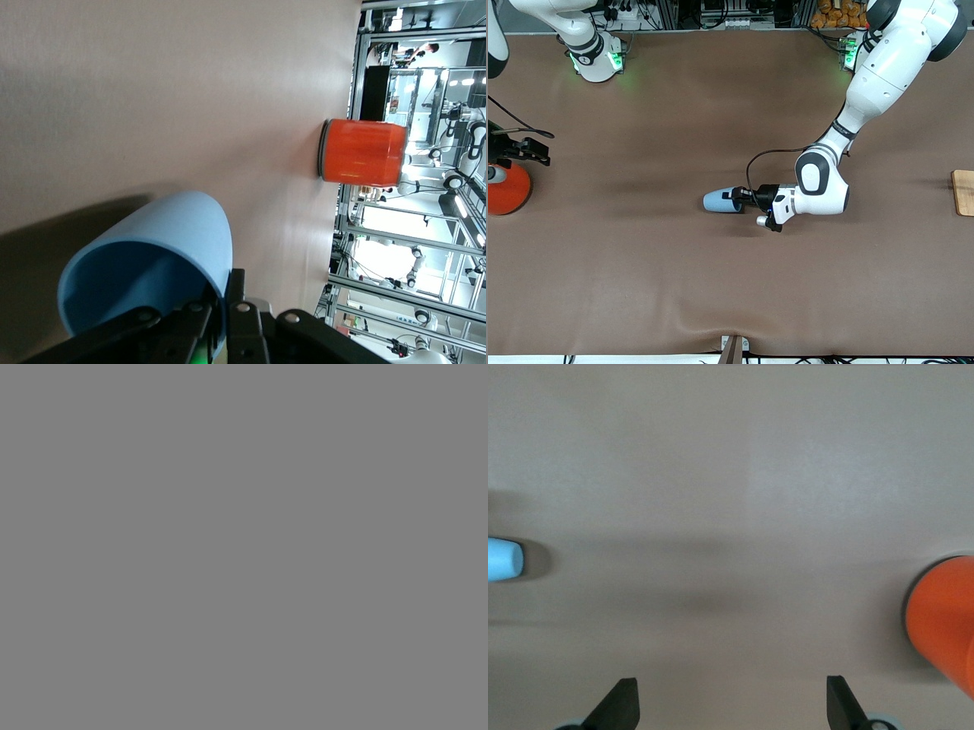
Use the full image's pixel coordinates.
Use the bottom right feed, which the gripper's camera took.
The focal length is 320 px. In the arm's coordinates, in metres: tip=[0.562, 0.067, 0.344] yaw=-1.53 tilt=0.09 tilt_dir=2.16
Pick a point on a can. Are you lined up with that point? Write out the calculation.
Can: at (967, 629)
Going straight down, the gripper lands at: (761, 567)
Offset right in the picture ~ 0.235 m
Offset up in the picture ~ -0.045 m
Picture right, in the arm's axes = (cos(yaw), sin(yaw)) = (cos(-1.53), sin(-1.53)) = (0.041, -0.999)
Picture up, in the arm's axes = (-sin(yaw), cos(yaw)) = (0.999, 0.041)
Move = offset right * picture right + offset up * picture up = 0.235 * (0.041, -0.999) + (-0.045) * (0.999, 0.041) = (-0.035, -0.237) m
New position = tip + move = (0.562, 0.067) + (-0.035, -0.237) = (0.527, -0.170) m
Distance to move = sqrt((-0.035)**2 + (-0.237)**2) = 0.240 m
Lined up (within 0.02 m)? 0.240 >= 0.02, so no
